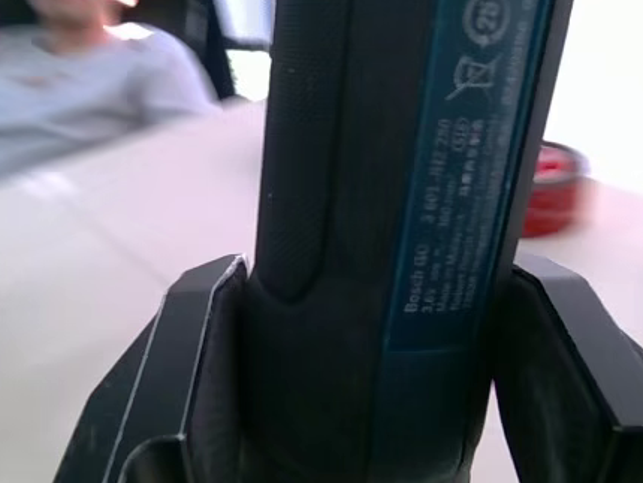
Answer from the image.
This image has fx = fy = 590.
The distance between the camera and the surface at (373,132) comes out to 2.5 inches.
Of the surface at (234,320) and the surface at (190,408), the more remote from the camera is the surface at (234,320).
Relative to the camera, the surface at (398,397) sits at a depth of 3.0 inches.
